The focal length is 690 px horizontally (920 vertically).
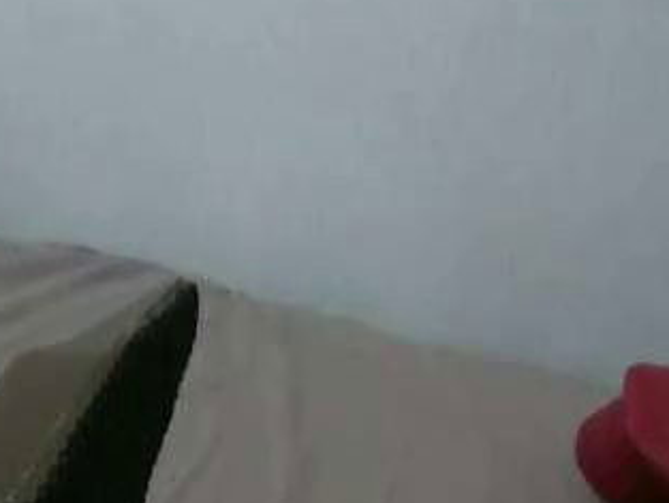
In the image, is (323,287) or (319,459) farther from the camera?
(323,287)

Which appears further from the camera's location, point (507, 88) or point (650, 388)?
point (507, 88)

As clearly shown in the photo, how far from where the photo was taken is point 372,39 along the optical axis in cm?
71.8

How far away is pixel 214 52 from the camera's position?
2.518 ft

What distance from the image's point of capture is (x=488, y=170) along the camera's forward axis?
706 millimetres

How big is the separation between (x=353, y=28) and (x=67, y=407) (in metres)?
0.656

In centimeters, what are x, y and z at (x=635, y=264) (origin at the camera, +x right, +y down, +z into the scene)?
(30.6, 0.9, 67.9)

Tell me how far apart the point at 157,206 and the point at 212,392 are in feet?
0.977

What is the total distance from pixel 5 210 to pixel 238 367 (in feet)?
1.387

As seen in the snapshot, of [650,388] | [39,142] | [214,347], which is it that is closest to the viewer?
[650,388]

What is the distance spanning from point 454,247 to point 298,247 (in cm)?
17.2

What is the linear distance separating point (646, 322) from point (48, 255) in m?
0.630

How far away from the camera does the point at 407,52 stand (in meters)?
0.710

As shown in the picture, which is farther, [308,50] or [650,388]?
[308,50]

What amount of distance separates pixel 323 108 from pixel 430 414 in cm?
29.4

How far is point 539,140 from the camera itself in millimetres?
687

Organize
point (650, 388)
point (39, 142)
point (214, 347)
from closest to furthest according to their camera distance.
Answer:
1. point (650, 388)
2. point (214, 347)
3. point (39, 142)

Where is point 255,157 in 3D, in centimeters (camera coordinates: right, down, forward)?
(-8.3, -7.5, 77.4)

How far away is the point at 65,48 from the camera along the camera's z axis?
0.816 meters

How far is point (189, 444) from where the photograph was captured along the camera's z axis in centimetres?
50.7

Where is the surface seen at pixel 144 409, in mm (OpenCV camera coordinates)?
(-29, 18, 110)

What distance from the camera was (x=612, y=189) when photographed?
674mm

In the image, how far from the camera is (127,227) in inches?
32.77
